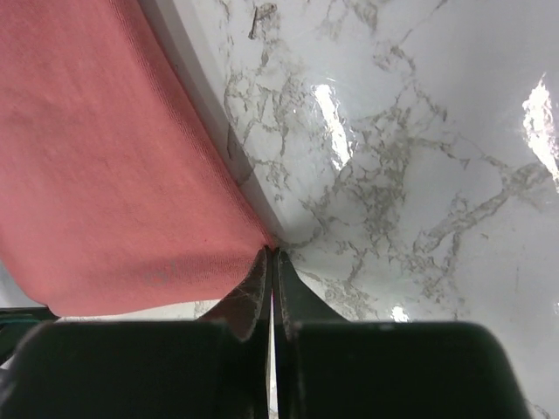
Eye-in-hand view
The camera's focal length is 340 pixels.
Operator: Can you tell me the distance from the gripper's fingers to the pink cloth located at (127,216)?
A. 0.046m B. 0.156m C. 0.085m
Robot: C
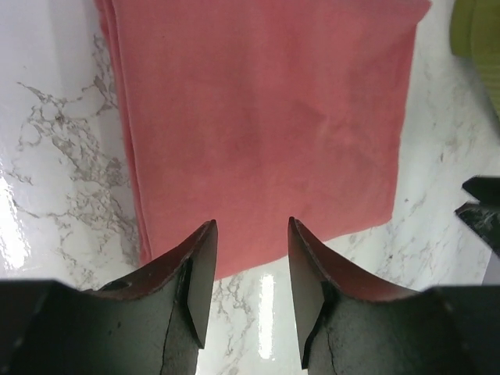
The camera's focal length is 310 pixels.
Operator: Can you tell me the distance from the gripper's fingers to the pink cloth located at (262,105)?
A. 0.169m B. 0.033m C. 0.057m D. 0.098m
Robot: D
